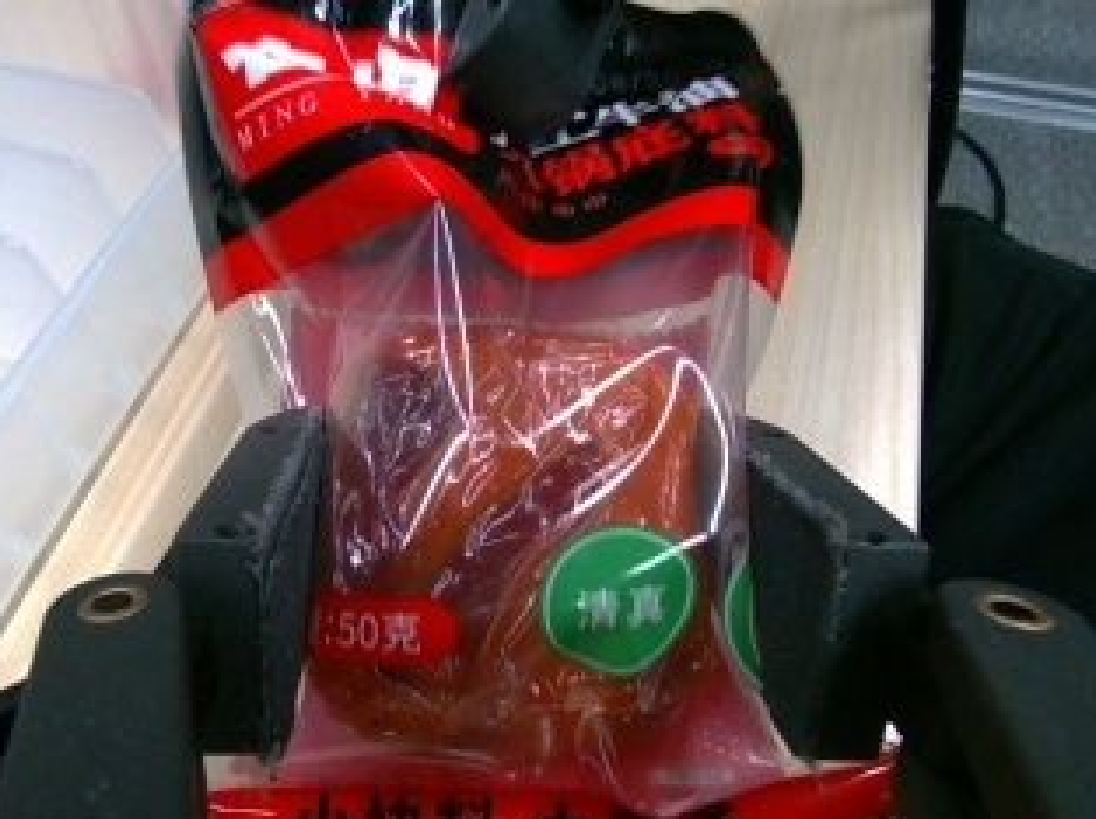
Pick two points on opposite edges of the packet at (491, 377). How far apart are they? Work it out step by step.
Real span ≈ 7.8 cm
Edges: (491, 127), (491, 789)
Span in pixels = 789 − 127 = 662 px
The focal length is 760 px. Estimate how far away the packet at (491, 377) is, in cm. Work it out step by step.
Distance = focal length × real span / span in pixels = 760 × 7.8 / 662 = 9.0 cm
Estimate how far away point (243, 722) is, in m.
0.072
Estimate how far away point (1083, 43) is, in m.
1.131
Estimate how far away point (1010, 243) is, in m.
0.302
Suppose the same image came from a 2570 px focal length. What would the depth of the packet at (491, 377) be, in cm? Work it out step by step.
Distance = focal length × real span / span in pixels = 2570 × 7.8 / 662 = 30.3 cm
